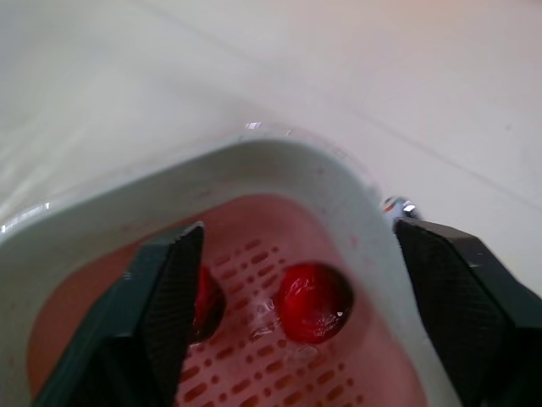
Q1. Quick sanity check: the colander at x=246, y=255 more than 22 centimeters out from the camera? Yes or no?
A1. no

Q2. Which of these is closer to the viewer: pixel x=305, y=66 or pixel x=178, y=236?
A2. pixel x=178, y=236

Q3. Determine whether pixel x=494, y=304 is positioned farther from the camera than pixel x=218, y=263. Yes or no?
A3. no

